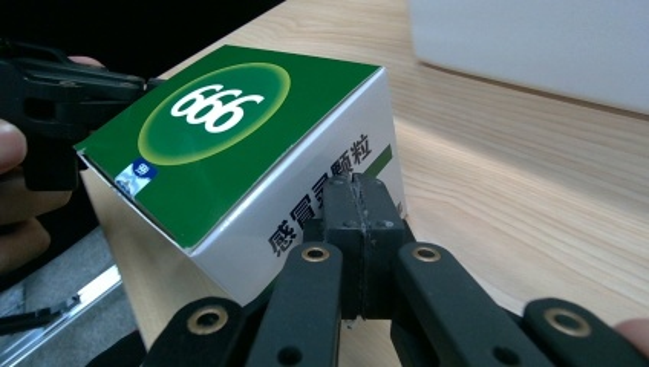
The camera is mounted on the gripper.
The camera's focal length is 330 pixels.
the point at (406, 23) depth value: 28.2 cm
sensor-to-point at (522, 164) distance: 15.2 cm
the point at (567, 32) observed depth: 14.6 cm
line length the point at (594, 271) to the point at (576, 51): 9.8 cm
